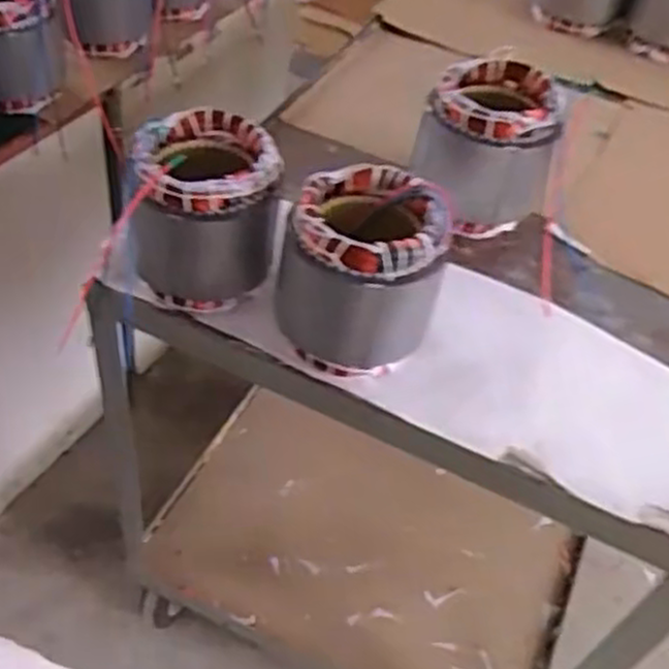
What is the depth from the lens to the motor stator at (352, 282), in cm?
77.9
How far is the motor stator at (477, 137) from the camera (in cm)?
95.5
